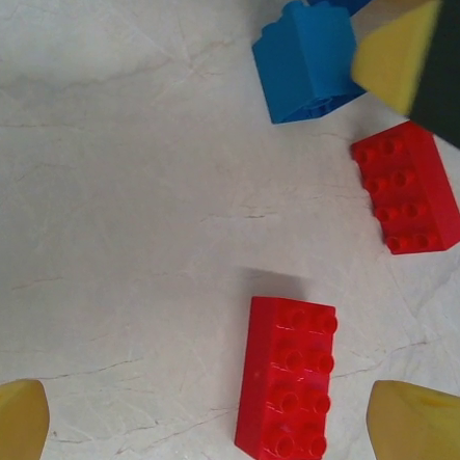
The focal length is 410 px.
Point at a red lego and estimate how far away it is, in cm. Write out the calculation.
Pixel: (286, 403)
Opposite edges: (243, 377), (328, 385)
Size in the image = sqrt((328 - 243)**2 + (385 - 377)**2) = 85 px
Real size ~ 3.6 cm
Distance from the camera = focal length * real size / size in the image = 410 * 3.6 / 85 = 17.4 cm
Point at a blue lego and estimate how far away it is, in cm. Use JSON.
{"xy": [304, 51], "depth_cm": 16.4}
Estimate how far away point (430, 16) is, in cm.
12.5
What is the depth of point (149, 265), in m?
0.16
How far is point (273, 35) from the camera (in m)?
0.18
